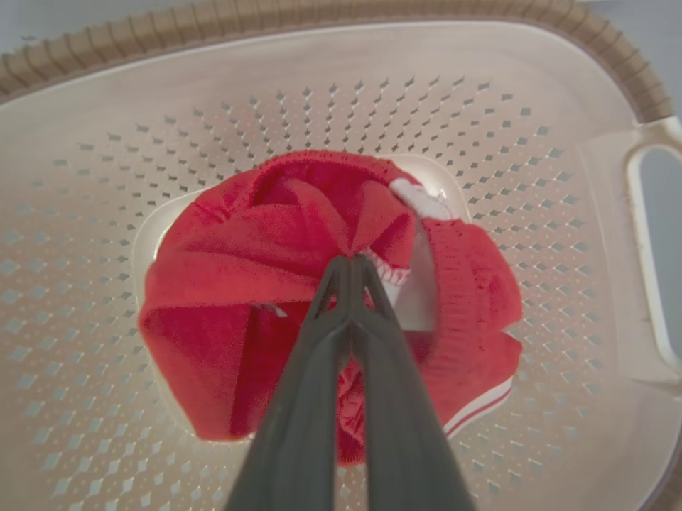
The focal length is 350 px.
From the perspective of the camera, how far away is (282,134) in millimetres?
192

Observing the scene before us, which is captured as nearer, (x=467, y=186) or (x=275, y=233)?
(x=275, y=233)

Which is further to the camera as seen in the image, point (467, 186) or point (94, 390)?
point (467, 186)

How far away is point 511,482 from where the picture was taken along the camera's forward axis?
0.180 metres

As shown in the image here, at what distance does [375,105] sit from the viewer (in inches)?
6.84

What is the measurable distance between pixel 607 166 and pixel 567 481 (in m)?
0.156

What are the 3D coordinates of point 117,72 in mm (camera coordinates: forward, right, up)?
(118, -76, 62)

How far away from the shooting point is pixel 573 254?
18.7cm

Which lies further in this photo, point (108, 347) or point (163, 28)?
point (108, 347)

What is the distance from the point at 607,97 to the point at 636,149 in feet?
0.084

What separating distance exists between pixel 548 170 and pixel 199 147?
189 mm

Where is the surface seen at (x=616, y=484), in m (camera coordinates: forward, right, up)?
(0.153, 0.127, -0.107)

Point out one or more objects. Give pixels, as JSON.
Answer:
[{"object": "red clothes", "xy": [304, 234]}]

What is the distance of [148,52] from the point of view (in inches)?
4.53

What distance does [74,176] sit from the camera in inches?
6.29

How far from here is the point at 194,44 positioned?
0.117 meters

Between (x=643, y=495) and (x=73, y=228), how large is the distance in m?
0.293

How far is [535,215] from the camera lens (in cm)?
20.6
